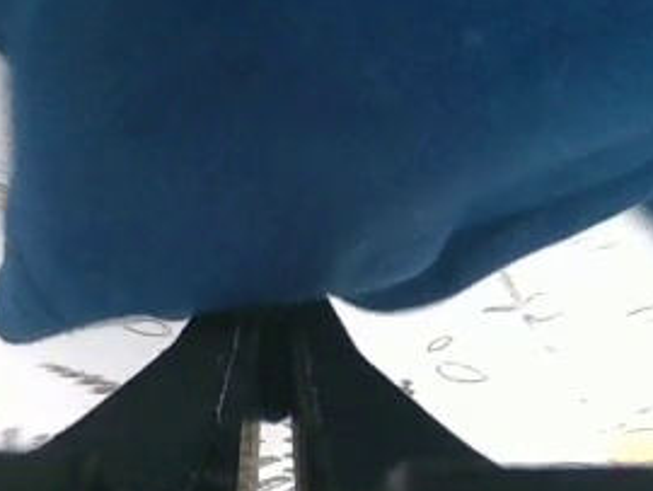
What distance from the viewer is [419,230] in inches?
5.88

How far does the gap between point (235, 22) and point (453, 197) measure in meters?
0.043

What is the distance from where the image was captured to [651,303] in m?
0.173

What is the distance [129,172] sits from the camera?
0.450 ft

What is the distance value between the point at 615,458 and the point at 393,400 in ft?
0.376

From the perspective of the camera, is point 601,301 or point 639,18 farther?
point 601,301

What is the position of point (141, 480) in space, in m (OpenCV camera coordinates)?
(-0.014, 0.018, 0.072)

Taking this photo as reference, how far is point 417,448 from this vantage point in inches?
3.26

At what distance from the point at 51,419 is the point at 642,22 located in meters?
0.132

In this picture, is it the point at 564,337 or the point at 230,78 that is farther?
the point at 564,337

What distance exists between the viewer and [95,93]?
13.6cm

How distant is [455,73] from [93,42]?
0.053 metres

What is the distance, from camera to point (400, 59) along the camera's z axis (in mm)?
136

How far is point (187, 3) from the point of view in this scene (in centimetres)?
13.3

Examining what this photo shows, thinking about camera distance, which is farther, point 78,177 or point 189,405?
point 78,177

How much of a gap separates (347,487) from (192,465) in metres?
0.015

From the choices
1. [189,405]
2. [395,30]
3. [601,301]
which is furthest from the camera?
[601,301]

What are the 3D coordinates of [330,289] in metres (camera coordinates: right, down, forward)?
(0.000, 0.006, 0.146)

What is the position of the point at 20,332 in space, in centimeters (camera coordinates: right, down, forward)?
(-5.6, 1.6, 17.2)

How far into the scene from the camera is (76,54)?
0.446 feet

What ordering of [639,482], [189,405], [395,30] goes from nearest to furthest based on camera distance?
[639,482] < [189,405] < [395,30]

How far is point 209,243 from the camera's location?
14.0 cm

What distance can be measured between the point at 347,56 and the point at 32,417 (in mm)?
103
